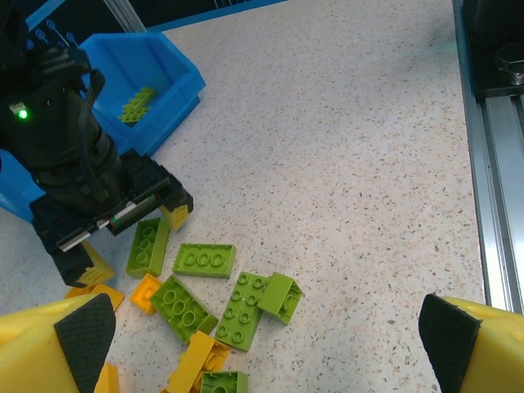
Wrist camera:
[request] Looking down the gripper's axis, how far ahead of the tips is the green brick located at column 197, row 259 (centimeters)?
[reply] 19.0 cm.
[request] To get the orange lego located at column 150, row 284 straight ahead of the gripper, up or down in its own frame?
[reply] Down.
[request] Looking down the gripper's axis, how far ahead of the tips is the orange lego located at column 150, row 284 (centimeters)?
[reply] 18.3 cm.
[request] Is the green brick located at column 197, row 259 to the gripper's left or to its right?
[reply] Left.
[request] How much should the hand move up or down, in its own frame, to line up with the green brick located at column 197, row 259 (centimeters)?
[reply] Down 13.2 cm.
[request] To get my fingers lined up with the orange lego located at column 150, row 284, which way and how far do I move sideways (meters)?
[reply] Left 0.121 m.
